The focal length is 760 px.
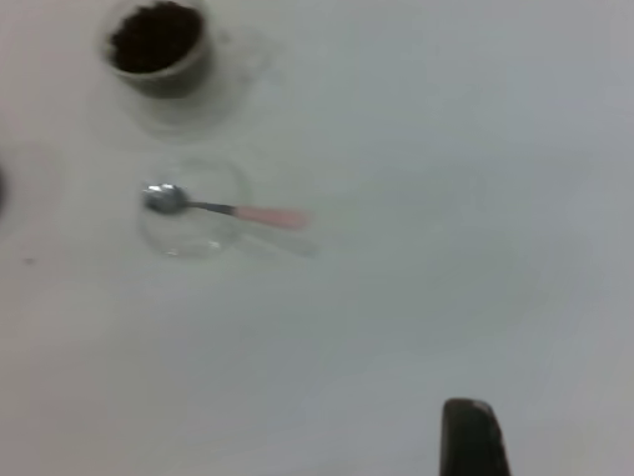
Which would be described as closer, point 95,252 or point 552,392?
point 552,392

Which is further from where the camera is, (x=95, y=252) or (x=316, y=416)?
(x=95, y=252)

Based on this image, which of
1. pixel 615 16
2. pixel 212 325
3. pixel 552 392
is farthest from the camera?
pixel 615 16

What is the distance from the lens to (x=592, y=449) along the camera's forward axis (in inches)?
17.74

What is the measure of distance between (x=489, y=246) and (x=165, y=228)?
0.776 feet

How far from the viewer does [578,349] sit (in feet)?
1.567

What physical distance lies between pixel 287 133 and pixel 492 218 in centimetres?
17.1

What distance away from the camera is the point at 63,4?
68.7 centimetres

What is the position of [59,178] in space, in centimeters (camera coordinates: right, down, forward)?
(-20.1, -4.7, 60.3)

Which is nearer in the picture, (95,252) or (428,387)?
(428,387)

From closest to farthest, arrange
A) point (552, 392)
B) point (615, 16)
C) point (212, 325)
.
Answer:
point (552, 392) → point (212, 325) → point (615, 16)

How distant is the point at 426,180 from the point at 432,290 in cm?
8.6

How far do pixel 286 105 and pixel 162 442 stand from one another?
0.269m

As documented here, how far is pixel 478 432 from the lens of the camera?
0.109m

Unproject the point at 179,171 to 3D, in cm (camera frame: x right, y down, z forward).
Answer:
(-10.6, -5.1, 58.8)

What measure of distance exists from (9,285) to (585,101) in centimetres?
44.3

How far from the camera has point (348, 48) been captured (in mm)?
614

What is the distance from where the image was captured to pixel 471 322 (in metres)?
0.497

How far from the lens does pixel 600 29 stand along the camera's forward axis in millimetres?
581

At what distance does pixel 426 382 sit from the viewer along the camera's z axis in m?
0.485

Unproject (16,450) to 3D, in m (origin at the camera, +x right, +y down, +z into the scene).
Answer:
(-0.199, 0.141, 0.513)

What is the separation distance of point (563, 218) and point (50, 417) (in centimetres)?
37.3

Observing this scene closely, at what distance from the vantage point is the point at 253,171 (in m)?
0.577
